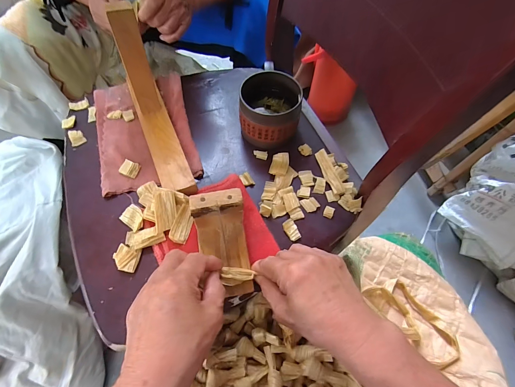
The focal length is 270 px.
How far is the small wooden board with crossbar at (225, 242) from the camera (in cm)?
31.4
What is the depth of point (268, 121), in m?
0.402
